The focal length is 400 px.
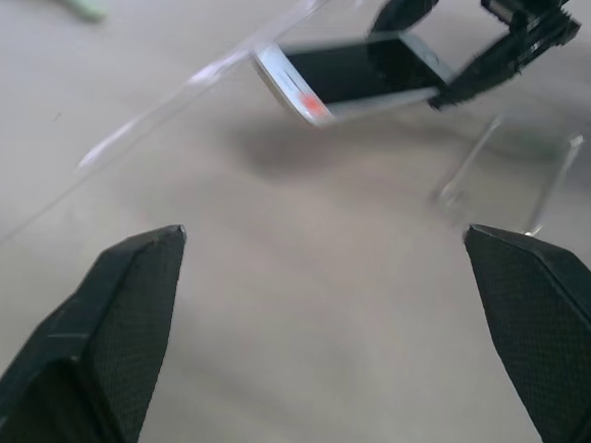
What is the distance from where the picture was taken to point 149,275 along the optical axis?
77 mm

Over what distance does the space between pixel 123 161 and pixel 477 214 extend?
0.740 ft

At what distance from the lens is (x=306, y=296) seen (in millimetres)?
196

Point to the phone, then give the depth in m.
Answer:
[366,71], 0.232 m

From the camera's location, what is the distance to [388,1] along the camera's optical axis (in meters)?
0.26

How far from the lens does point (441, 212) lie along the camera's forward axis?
9.64 inches

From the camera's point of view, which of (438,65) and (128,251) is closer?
(128,251)

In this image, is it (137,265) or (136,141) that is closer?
(137,265)

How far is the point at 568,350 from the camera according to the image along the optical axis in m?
0.06

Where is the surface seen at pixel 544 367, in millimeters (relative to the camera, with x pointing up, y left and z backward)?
(-26, -44, -70)

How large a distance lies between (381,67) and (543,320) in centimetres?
20.0

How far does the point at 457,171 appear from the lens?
26.8 cm

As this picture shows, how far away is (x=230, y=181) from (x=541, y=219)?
0.19 metres

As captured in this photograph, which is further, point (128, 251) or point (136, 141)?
point (136, 141)

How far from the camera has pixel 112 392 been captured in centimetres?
6.2

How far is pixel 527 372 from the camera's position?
0.07m

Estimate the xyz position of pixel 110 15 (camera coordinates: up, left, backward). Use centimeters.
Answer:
(19.8, 17.8, -38.0)
